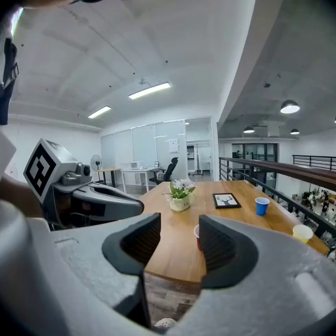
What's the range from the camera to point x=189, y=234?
I'd estimate 0.36 meters.

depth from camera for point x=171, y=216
About 0.51 meters.

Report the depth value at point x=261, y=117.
Looks like 3.57 meters.

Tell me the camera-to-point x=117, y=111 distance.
Estimated at 4.07 meters.

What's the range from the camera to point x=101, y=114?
Its depth is about 4.16 meters.

